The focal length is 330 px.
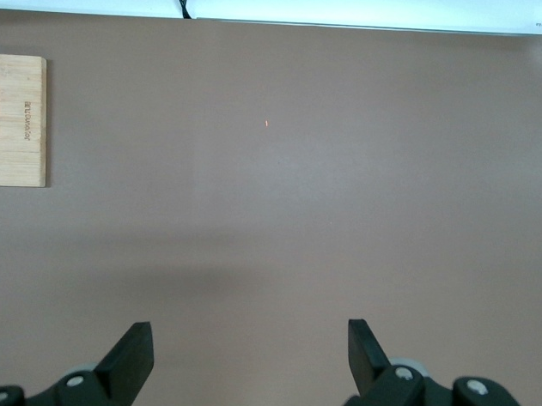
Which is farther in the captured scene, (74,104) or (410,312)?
(410,312)

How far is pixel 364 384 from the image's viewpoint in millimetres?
123

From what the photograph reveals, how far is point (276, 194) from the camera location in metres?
0.646

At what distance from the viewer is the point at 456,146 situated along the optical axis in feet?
2.169

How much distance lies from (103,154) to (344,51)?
502 mm

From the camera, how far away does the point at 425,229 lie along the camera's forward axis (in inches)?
26.11

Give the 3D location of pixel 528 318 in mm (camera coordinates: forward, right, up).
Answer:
(680, 535, -239)

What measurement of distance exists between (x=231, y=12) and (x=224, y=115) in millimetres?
195

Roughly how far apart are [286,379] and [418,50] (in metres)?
0.706

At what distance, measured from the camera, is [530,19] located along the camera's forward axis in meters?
0.655

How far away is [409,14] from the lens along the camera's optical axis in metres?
0.641

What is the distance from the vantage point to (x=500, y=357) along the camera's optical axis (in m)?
0.679

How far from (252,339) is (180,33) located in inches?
23.84

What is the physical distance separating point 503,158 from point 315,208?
1.307 ft

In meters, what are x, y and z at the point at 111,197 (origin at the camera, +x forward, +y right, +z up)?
(0.631, -0.304, 0.010)

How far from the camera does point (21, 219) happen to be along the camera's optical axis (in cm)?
62.3

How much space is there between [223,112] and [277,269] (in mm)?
323

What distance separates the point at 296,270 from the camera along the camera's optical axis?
65.3 centimetres

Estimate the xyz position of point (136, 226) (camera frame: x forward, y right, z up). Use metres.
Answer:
(0.635, -0.258, -0.045)

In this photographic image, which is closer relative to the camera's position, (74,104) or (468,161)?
(74,104)
